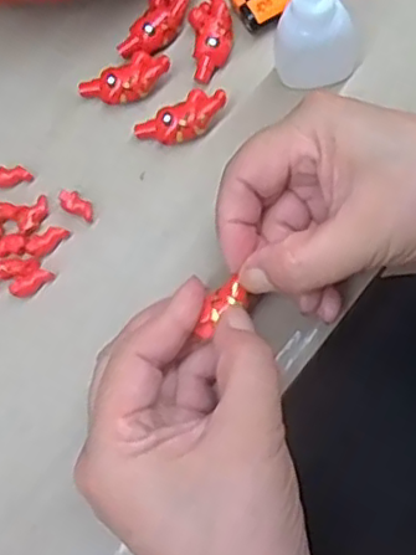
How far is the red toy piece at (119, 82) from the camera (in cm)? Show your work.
Opposite edges: (80, 96), (168, 56)
Physical size ~ 4.3 cm
Apparent size = sqrt((168 - 80)**2 + (96 - 56)**2) = 97 px
Focal length ~ 720 px
Depth = focal length * physical size / apparent size = 720 * 4.3 / 97 = 31.9 cm
